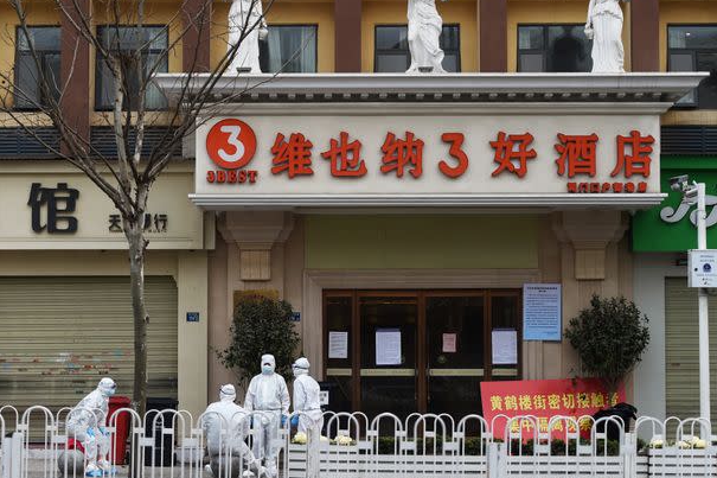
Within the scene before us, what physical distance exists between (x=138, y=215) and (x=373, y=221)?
6.99 meters

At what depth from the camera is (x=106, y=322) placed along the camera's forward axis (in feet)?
73.5

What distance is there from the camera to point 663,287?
2239 cm

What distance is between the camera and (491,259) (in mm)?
22230

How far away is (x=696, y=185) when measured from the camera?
2008cm

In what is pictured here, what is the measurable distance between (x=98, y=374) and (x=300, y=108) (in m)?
5.80

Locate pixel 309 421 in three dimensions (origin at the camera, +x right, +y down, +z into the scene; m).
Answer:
(-0.61, 2.31, 16.62)

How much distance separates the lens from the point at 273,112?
20.7 meters

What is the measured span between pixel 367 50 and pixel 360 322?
472 centimetres

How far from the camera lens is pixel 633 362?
70.7ft

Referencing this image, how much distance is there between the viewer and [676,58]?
23.1 metres

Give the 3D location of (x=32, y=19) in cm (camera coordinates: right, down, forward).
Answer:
(-565, -380, 2264)

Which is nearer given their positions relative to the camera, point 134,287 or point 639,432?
point 134,287

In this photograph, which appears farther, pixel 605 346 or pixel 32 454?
pixel 605 346

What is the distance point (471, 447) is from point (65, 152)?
8938mm

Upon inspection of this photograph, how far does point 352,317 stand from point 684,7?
25.8ft

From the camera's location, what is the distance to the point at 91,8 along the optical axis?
2201 cm

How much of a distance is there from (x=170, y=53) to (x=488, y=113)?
222 inches

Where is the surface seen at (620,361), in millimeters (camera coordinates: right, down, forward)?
(4231, 1973, 21378)

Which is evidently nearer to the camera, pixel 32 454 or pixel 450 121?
pixel 32 454

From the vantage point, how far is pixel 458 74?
2042 cm
